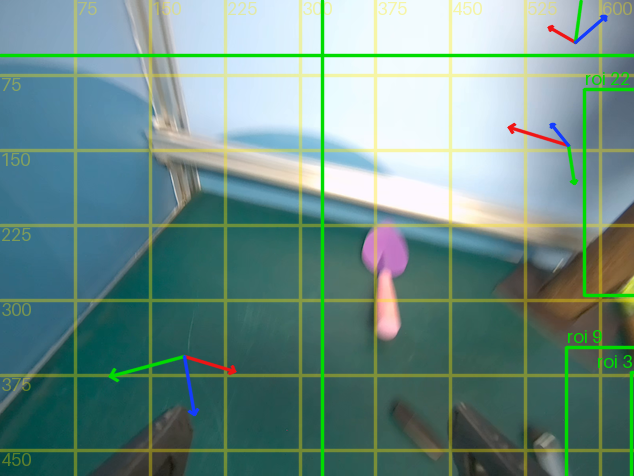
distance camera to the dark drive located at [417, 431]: 24 centimetres
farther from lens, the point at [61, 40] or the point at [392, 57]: The point at [392, 57]
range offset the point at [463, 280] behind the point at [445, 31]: 7 centimetres
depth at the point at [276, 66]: 36 centimetres
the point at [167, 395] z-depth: 24 centimetres
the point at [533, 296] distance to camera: 38 centimetres
